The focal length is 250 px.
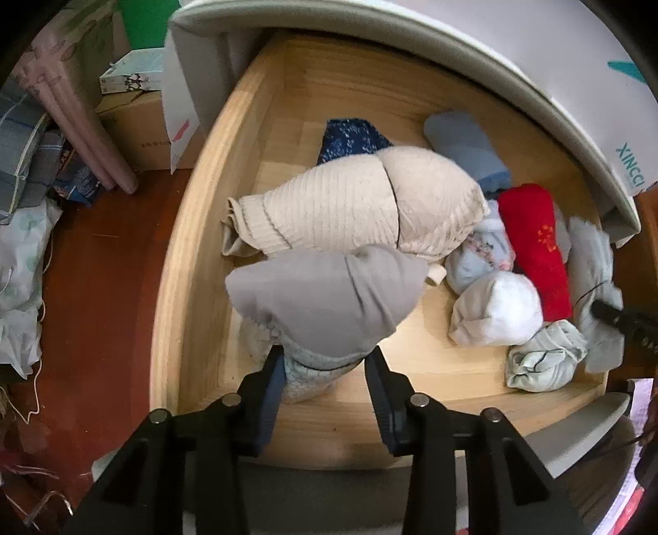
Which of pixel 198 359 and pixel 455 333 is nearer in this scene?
pixel 198 359

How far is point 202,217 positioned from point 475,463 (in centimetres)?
13.6

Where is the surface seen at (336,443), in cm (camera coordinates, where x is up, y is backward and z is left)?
(-6.8, -9.2, -0.5)

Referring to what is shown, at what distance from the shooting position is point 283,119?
18.6cm

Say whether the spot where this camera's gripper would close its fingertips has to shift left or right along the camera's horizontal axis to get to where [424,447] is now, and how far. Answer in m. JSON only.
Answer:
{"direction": "right", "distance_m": 0.027}

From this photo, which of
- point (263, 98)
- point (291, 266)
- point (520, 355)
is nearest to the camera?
point (291, 266)

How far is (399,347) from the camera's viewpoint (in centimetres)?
16.9

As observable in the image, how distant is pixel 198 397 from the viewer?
10.8 centimetres

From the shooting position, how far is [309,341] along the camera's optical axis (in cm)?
9.0

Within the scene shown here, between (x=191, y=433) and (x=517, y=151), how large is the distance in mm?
363

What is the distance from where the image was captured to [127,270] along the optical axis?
42.3 cm

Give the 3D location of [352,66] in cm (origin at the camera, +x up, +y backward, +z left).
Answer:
(18.3, -15.6, -2.3)

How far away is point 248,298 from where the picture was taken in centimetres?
8.4

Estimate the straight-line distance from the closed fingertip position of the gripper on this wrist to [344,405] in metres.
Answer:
0.051

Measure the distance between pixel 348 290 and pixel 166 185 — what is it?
578 millimetres

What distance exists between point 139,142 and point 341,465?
59.6 centimetres

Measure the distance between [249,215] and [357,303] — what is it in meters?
0.074

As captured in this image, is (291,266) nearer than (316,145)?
Yes

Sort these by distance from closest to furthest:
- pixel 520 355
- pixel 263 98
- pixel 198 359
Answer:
pixel 198 359 → pixel 263 98 → pixel 520 355

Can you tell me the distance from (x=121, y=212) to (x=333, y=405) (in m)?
0.619

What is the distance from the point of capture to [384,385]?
0.084 m

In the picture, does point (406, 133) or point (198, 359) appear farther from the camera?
point (406, 133)

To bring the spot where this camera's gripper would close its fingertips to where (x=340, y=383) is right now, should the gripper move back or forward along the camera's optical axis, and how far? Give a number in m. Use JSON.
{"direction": "forward", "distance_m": 0.028}

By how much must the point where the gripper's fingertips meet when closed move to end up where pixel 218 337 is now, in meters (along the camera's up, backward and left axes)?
(0.002, -0.009, 0.064)

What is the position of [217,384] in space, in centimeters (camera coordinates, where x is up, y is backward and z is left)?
(-6.6, -14.3, 6.9)

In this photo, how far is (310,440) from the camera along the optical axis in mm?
90

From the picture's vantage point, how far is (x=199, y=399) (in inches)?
4.30
